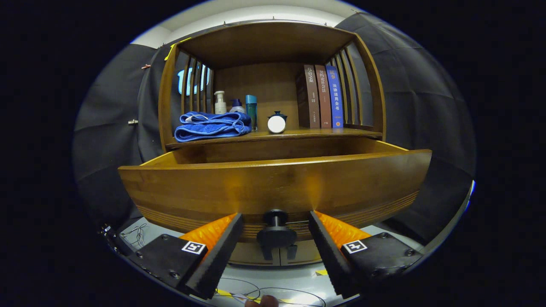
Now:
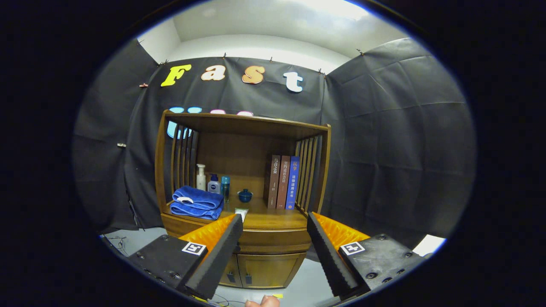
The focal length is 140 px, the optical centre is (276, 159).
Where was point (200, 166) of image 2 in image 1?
[218, 92]
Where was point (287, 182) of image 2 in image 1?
[328, 92]
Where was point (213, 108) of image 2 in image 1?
hidden
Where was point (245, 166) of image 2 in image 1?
[272, 91]
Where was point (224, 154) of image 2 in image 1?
[246, 83]
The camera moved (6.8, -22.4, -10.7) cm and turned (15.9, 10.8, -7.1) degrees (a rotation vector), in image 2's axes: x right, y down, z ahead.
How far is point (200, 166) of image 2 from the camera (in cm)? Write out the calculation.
Match in image 1: (218, 92)
Lens distortion: too large to triangulate
Estimated depth: about 54.8 cm
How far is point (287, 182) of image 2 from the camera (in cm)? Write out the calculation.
Match in image 1: (328, 92)
Lens distortion: too large to triangulate
Estimated depth: about 57.4 cm
